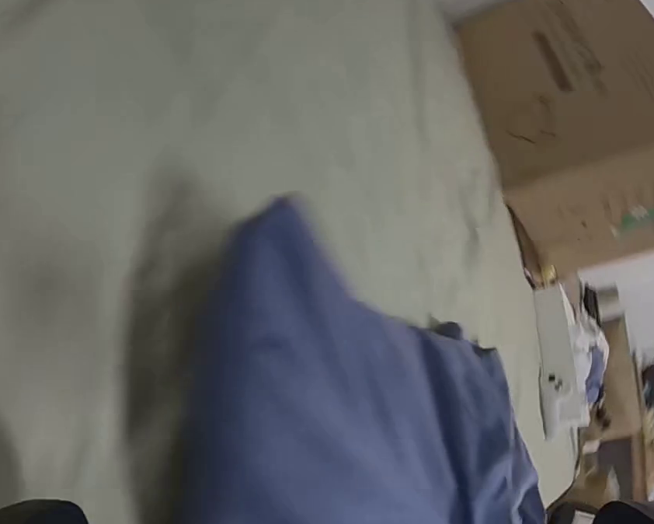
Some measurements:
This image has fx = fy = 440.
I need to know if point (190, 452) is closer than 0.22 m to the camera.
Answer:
yep
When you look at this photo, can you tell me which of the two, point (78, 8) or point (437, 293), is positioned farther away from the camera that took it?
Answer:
point (437, 293)
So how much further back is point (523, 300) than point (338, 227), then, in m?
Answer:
About 0.479 m.
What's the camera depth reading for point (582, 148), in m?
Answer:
Around 0.788 m.
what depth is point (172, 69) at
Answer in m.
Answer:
Its depth is about 0.188 m.
